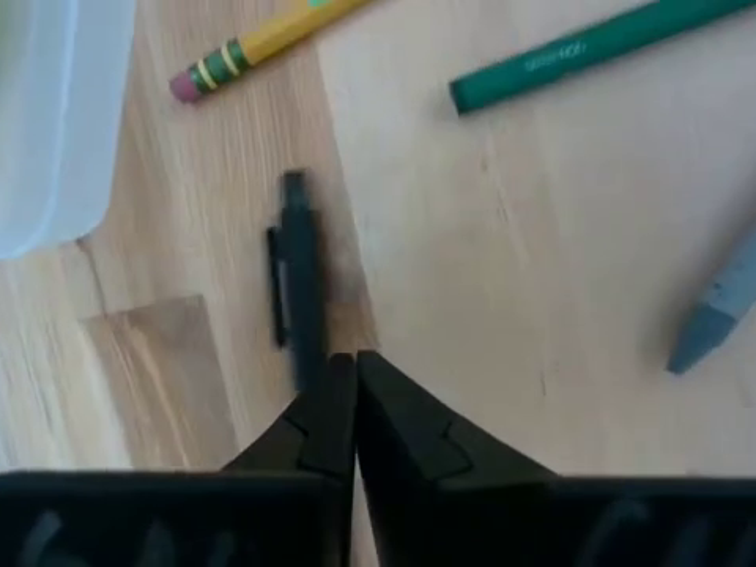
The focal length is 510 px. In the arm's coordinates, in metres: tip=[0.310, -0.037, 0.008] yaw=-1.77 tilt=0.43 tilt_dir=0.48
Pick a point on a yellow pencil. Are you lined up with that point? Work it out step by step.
Yellow pencil: pixel (252, 48)
Spot straight below the gripper: (371, 364)
Error right in the image: about -0.027 m
Error up in the image: about 0.077 m
Image right, in the arm's axes = (cos(yaw), sin(yaw)) = (cos(-1.77), sin(-1.77)) = (-0.198, -0.980)
Image up, in the arm's axes = (-sin(yaw), cos(yaw)) = (0.980, -0.198)
Move = error right * image right + error up * image up = -0.027 * (-0.198, -0.980) + 0.077 * (0.980, -0.198) = (0.081, 0.011) m
Target = tip + move = (0.310, -0.037) + (0.081, 0.011) = (0.391, -0.026) m
Distance to move = sqrt(0.081^2 + 0.011^2) = 0.082 m
Lined up (within 0.02 m)? 0.082 >= 0.02, so no
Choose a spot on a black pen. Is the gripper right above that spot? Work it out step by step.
Black pen: pixel (298, 329)
Spot straight below the gripper: (371, 364)
Error right in the image: about -0.017 m
Error up in the image: about 0.009 m
Image right, in the arm's axes = (cos(yaw), sin(yaw)) = (cos(-1.77), sin(-1.77)) = (-0.198, -0.980)
Image up, in the arm's axes = (-sin(yaw), cos(yaw)) = (0.980, -0.198)
Move = error right * image right + error up * image up = -0.017 * (-0.198, -0.980) + 0.009 * (0.980, -0.198) = (0.012, 0.015) m
Target = tip + move = (0.310, -0.037) + (0.012, 0.015) = (0.322, -0.022) m
Distance to move = sqrt(0.012^2 + 0.015^2) = 0.019 m
Lined up (within 0.02 m)? 0.019 < 0.02, so yes
